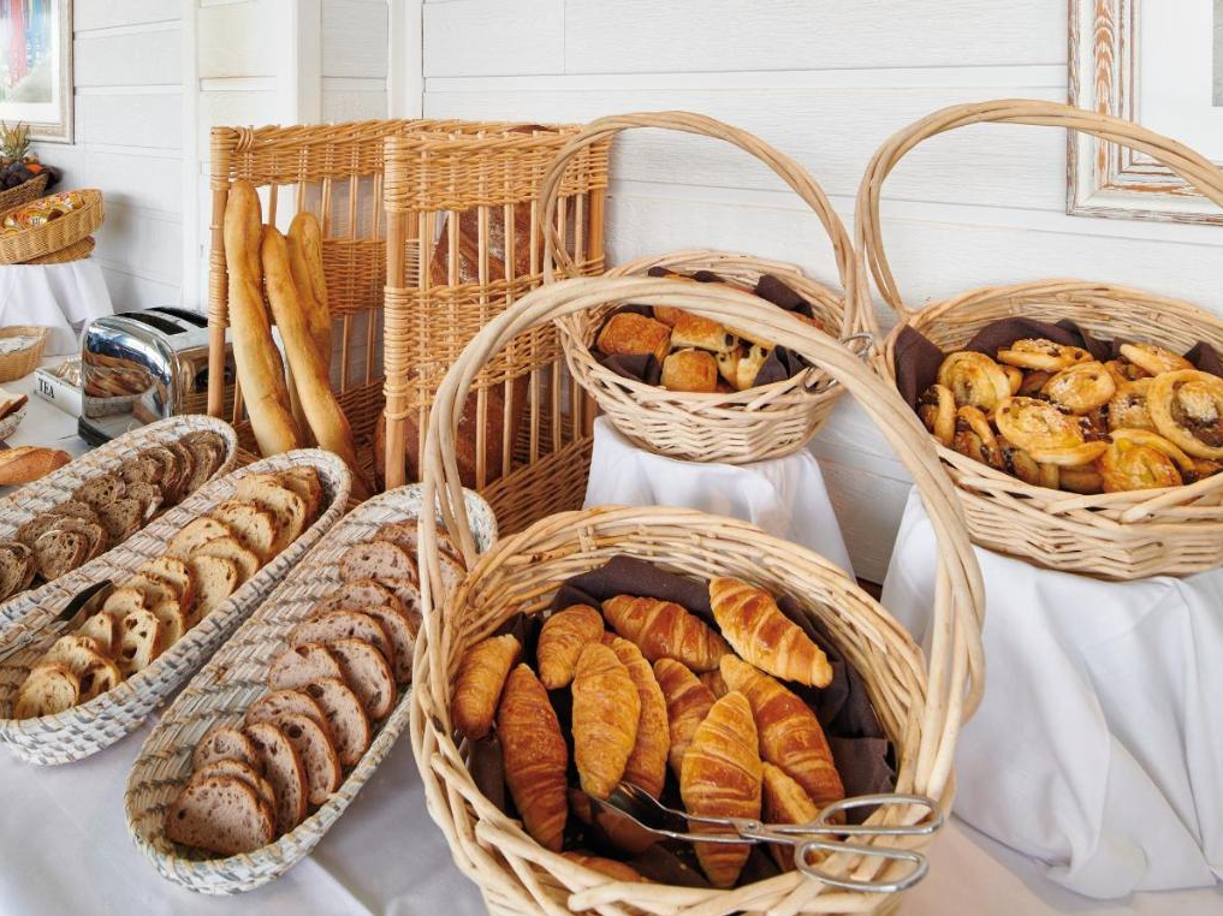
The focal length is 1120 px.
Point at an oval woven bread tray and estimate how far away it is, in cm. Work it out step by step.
Location: (244, 689)
Edges: (161, 873), (408, 486)
Span in the image = √((408 − 161)² + (873 − 486)²) = 459 px
Real span ≈ 34.8 cm
Distance = focal length × real span / span in the image = 1120 × 34.8 / 459 = 84.9 cm
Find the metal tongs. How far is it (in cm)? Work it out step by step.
Location: (800, 838)
Edges: (575, 791), (930, 834)
Span in the image = √((930 − 575)² + (834 − 791)²) = 358 px
Real span ≈ 21.6 cm
Distance = focal length × real span / span in the image = 1120 × 21.6 / 358 = 67.6 cm
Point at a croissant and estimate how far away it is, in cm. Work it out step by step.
Location: (723, 783)
Edges: (717, 886), (728, 695)
Span in the image = √((728 − 717)² + (886 − 695)²) = 191 px
Real span ≈ 12.1 cm
Distance = focal length × real span / span in the image = 1120 × 12.1 / 191 = 71.0 cm
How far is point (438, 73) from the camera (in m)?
1.64
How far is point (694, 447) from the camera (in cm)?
103.2
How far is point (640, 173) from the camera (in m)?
1.42
